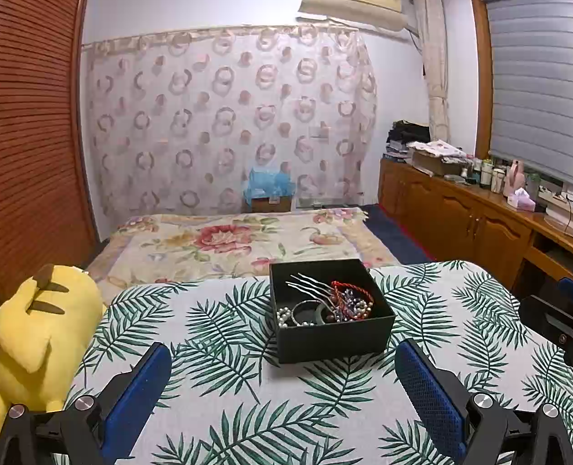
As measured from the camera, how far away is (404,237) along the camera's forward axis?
1273 mm

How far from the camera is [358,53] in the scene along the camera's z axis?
190.6 cm

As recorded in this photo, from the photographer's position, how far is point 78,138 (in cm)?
96.5

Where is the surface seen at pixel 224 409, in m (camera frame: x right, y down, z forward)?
(-0.060, 0.168, 0.224)

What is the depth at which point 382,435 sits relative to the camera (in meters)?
0.193

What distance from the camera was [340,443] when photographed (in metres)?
0.190

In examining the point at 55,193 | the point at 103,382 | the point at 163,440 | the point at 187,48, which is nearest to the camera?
the point at 163,440

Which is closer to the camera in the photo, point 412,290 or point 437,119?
point 412,290

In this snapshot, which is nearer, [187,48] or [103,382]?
[103,382]

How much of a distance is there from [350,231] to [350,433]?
47.42 inches

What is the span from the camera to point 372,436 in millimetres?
195

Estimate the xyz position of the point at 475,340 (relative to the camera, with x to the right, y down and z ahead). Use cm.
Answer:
(25.7, 13.8, 29.4)

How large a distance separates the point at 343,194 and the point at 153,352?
230.6 centimetres

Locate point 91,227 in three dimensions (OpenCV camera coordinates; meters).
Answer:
(-0.938, -0.050, 1.114)

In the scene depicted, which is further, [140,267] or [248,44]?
[248,44]

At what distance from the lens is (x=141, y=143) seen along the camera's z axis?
6.111 feet

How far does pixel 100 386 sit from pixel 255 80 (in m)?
2.132

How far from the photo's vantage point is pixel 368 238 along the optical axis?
1.282 metres

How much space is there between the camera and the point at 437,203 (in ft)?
5.381

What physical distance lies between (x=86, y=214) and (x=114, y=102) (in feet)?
3.830

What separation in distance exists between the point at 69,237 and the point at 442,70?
8.704ft

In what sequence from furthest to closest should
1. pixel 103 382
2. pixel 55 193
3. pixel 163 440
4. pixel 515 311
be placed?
1. pixel 55 193
2. pixel 515 311
3. pixel 103 382
4. pixel 163 440

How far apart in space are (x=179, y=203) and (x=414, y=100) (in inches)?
86.38
